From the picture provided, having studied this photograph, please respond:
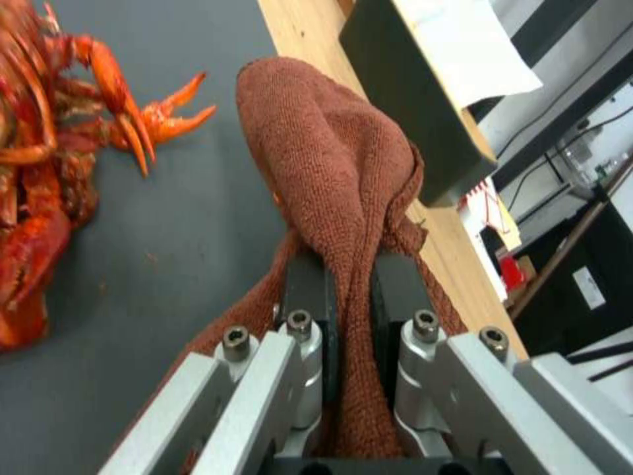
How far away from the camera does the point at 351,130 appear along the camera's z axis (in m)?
0.141

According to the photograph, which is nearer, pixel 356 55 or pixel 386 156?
pixel 386 156

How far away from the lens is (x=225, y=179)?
216 mm

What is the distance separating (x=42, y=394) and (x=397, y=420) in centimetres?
12.3

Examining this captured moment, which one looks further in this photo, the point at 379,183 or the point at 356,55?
the point at 356,55

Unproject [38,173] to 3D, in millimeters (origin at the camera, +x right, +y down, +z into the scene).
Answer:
(-106, -19, 122)

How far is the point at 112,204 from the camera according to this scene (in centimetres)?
15.9

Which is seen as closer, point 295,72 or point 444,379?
point 444,379

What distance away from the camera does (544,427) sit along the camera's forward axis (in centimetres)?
5.8

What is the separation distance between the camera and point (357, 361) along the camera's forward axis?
0.321 ft

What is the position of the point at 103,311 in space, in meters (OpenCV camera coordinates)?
(-0.092, 0.023, 0.138)

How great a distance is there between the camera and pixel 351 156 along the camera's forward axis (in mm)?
136

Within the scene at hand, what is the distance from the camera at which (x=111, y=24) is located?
0.208m

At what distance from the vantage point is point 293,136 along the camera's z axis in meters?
0.128

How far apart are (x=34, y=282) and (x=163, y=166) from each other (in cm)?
9.0

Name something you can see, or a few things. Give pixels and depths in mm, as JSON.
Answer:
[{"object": "mat", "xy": [184, 218], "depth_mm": 183}]

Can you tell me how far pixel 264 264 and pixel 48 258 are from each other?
0.368 feet

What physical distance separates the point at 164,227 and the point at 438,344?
0.486 feet
